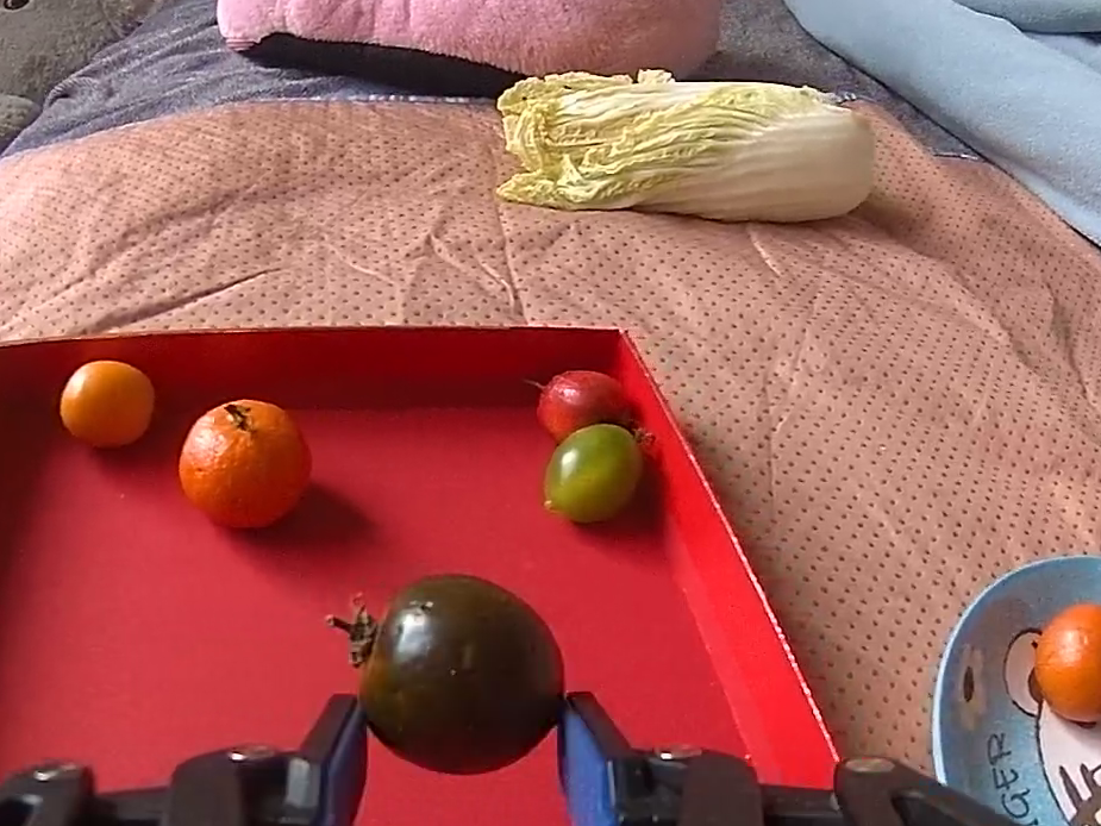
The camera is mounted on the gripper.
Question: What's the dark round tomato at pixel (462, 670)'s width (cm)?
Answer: The dark round tomato at pixel (462, 670): about 3.4 cm.

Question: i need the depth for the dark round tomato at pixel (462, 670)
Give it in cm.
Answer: Roughly 14.1 cm from the viewpoint.

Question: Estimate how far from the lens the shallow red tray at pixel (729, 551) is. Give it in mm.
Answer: Looks like 243 mm.

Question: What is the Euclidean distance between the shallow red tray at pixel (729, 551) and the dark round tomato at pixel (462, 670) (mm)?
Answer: About 128 mm apart.

